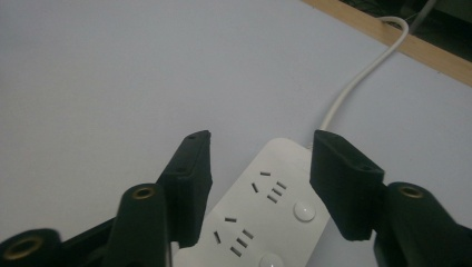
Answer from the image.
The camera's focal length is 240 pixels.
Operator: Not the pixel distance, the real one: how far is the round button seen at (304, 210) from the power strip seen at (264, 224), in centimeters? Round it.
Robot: 3
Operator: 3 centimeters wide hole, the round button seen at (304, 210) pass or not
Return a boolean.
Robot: True
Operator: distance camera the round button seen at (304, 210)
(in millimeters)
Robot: 163
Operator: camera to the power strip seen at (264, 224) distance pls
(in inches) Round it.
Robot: 6
